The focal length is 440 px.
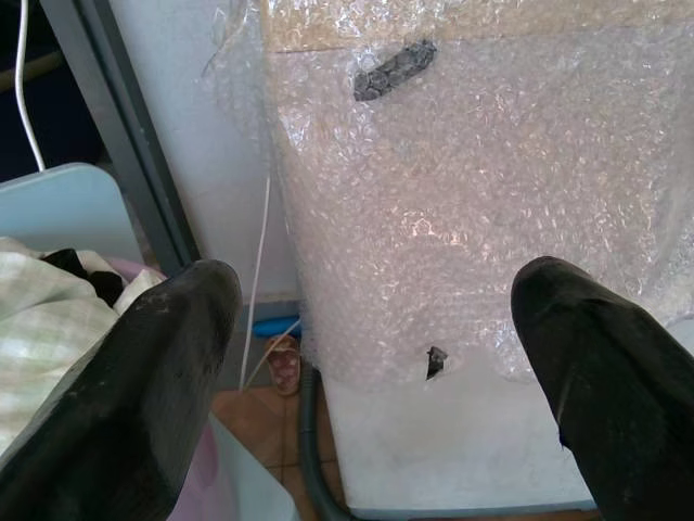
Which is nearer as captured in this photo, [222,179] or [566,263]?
[566,263]

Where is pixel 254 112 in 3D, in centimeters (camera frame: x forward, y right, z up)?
(31.3, -6.9, 10.8)

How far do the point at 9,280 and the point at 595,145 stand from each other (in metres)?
0.409

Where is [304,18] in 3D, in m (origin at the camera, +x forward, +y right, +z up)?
(0.258, -0.027, 0.144)

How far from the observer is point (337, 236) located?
32.9 cm

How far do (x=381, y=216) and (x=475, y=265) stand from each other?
0.259 feet

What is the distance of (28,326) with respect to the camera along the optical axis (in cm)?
29.3

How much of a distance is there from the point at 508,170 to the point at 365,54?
0.118m

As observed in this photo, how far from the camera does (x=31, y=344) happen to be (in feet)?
0.942

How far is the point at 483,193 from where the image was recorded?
297mm

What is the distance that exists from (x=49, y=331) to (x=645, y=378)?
34.6 centimetres

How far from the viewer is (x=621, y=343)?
6.6 centimetres

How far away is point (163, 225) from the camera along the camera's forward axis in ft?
3.040

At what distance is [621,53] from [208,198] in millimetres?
839

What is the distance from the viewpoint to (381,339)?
37.0 cm

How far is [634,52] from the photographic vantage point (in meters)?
0.250

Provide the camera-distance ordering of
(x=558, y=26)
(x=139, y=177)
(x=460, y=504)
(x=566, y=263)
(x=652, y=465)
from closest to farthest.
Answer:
1. (x=652, y=465)
2. (x=566, y=263)
3. (x=558, y=26)
4. (x=460, y=504)
5. (x=139, y=177)

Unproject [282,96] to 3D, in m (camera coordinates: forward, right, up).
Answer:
(0.284, -0.044, 0.108)

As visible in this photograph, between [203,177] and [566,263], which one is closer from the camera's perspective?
[566,263]

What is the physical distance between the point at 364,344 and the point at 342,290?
56 mm

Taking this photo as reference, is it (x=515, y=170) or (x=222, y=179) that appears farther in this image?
(x=222, y=179)

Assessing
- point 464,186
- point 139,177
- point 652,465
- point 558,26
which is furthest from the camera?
point 139,177

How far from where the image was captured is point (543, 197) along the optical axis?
295mm
